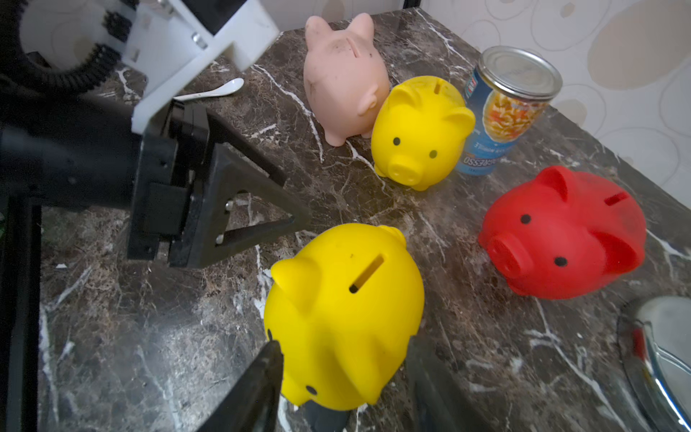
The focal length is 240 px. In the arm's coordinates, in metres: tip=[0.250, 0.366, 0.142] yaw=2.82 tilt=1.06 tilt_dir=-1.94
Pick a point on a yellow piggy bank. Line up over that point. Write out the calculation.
Yellow piggy bank: at (346, 296)
Spot straight below the gripper: (341, 359)
Offset right in the picture ~ 0.002 m
Offset up in the picture ~ 0.028 m
Picture right, in the arm's axes = (cos(yaw), sin(yaw)) = (cos(2.82), sin(2.82)) = (-0.949, 0.316)
Picture up, in the arm's axes = (-sin(yaw), cos(yaw)) = (-0.316, -0.949)
Move = offset right * picture right + offset up * picture up = 0.002 * (-0.949, 0.316) + 0.028 * (-0.316, -0.949) = (-0.011, -0.026) m
Target = tip + move = (0.250, 0.366) + (-0.011, -0.026) = (0.239, 0.340) m
Length of the move = sqrt((-0.011)**2 + (-0.026)**2) = 0.028 m
Lined up already (within 0.02 m)? 0.028 >= 0.02, so no
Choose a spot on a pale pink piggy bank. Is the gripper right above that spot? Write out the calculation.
Pale pink piggy bank: at (346, 78)
Spot straight below the gripper: (341, 359)
Offset right in the picture ~ 0.002 m
Offset up in the picture ~ 0.244 m
Picture right, in the arm's axes = (cos(yaw), sin(yaw)) = (cos(2.82), sin(2.82)) = (-0.949, 0.316)
Picture up, in the arm's axes = (-sin(yaw), cos(yaw)) = (-0.316, -0.949)
Move = offset right * picture right + offset up * picture up = 0.002 * (-0.949, 0.316) + 0.244 * (-0.316, -0.949) = (-0.079, -0.231) m
Target = tip + move = (0.250, 0.366) + (-0.079, -0.231) = (0.171, 0.135) m
Length of the move = sqrt((-0.079)**2 + (-0.231)**2) = 0.244 m
Lined up (within 0.02 m)? 0.244 >= 0.02, so no
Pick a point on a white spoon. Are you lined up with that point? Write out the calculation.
White spoon: at (234, 84)
Spot straight below the gripper: (341, 359)
Offset right in the picture ~ -0.158 m
Offset up in the picture ~ 0.333 m
Picture right, in the arm's axes = (cos(yaw), sin(yaw)) = (cos(2.82), sin(2.82)) = (-0.949, 0.316)
Picture up, in the arm's axes = (-sin(yaw), cos(yaw)) = (-0.316, -0.949)
Move = offset right * picture right + offset up * picture up = -0.158 * (-0.949, 0.316) + 0.333 * (-0.316, -0.949) = (0.045, -0.366) m
Target = tip + move = (0.250, 0.366) + (0.045, -0.366) = (0.295, 0.000) m
Length of the move = sqrt(0.045**2 + (-0.366)**2) = 0.369 m
Lined up (within 0.02 m)? 0.369 >= 0.02, so no
